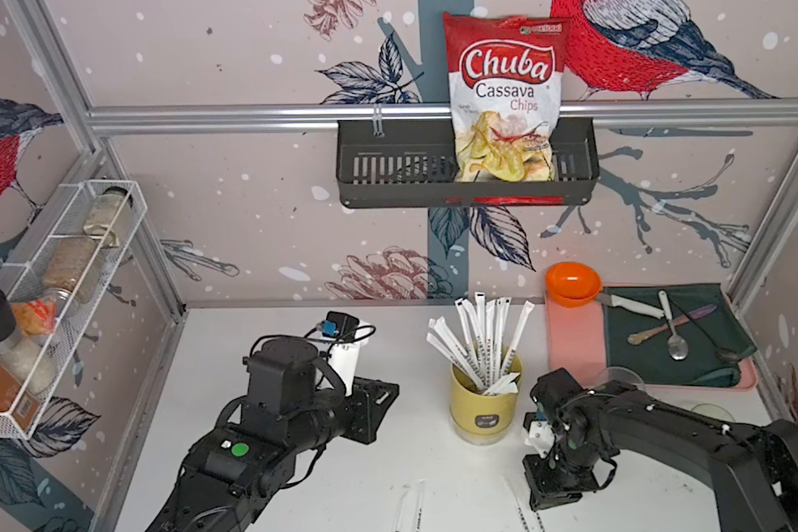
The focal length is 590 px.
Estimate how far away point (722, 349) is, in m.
1.130
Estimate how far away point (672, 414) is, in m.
0.624
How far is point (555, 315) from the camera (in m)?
1.201
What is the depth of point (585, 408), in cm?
71.0
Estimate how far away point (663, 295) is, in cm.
122.8
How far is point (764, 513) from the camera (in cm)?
50.1
